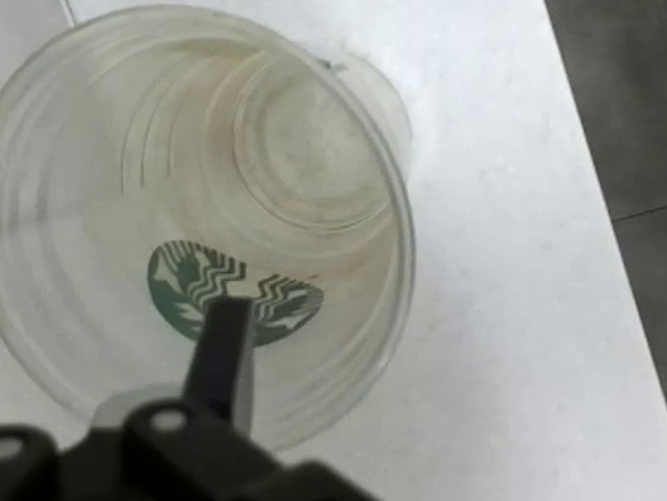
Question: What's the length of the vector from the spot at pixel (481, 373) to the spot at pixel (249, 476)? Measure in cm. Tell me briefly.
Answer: Roughly 23.9 cm in a straight line.

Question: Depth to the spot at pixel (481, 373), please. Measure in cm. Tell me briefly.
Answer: 33.2 cm or so.

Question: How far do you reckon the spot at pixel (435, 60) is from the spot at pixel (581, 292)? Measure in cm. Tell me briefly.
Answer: Looks like 9.3 cm.

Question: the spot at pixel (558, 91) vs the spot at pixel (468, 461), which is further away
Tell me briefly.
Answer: Farther: the spot at pixel (468, 461)

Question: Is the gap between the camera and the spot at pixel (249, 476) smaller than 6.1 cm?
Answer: No

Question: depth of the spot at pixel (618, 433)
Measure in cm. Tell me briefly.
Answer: Roughly 32.7 cm.

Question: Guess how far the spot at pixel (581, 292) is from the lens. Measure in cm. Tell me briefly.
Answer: 31.6 cm, roughly.

